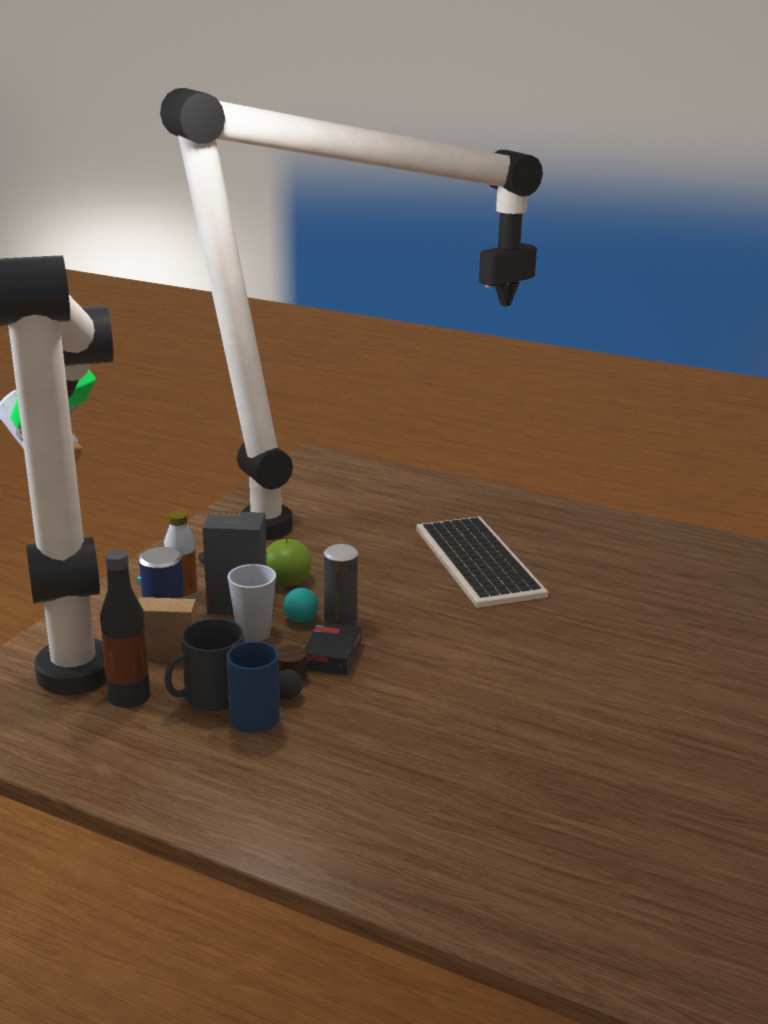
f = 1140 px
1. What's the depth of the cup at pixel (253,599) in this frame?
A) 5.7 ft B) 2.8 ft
A
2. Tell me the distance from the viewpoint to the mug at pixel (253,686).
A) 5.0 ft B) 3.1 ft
A
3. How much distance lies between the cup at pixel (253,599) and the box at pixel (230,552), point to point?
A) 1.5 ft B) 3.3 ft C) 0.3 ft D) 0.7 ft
C
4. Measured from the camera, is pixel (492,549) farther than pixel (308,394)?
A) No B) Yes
A
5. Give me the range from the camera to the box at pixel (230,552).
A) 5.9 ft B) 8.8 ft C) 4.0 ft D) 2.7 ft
A
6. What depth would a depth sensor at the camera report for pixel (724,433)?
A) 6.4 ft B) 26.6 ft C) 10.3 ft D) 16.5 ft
D
